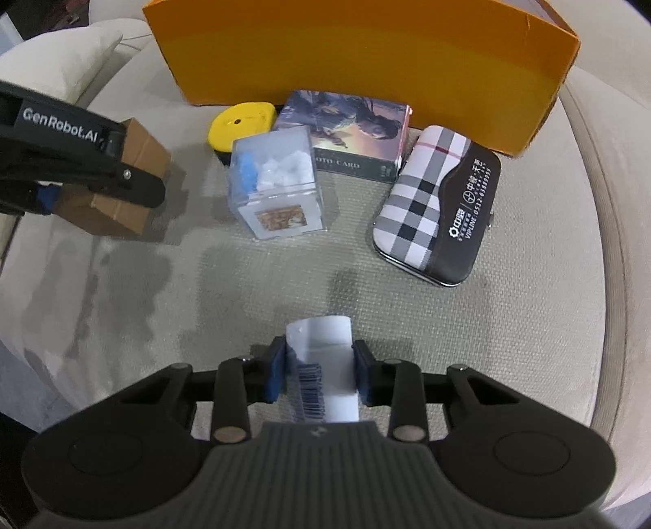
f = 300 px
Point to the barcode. (320, 366)
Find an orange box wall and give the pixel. (367, 61)
